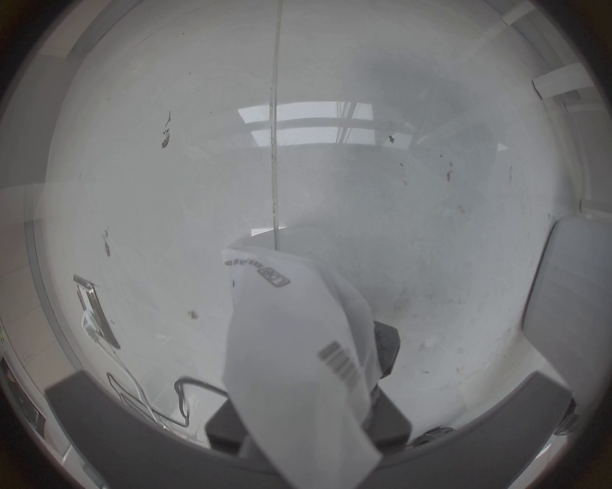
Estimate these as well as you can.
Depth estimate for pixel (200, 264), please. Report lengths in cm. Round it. 13 cm
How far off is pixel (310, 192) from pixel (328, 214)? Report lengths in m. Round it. 0.02 m
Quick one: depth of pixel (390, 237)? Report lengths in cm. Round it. 11 cm
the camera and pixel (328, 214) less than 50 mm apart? nope
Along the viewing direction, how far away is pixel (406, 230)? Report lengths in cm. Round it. 11 cm
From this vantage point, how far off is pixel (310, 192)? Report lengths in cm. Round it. 11 cm
